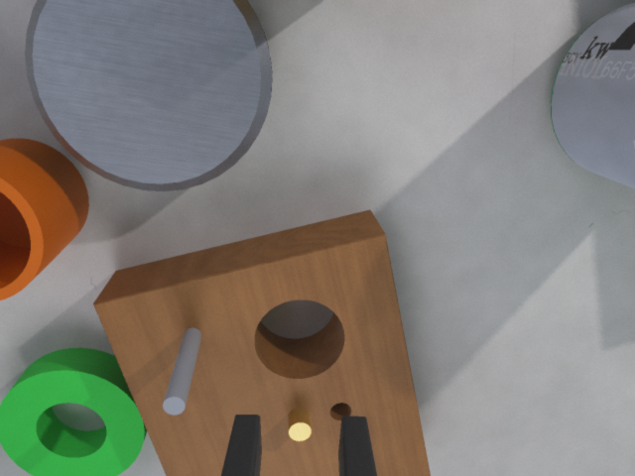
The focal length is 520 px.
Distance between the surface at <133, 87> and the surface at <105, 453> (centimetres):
18
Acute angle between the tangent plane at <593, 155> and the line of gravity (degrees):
0
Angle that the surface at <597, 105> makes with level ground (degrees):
90
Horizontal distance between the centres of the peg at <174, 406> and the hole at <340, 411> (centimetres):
8
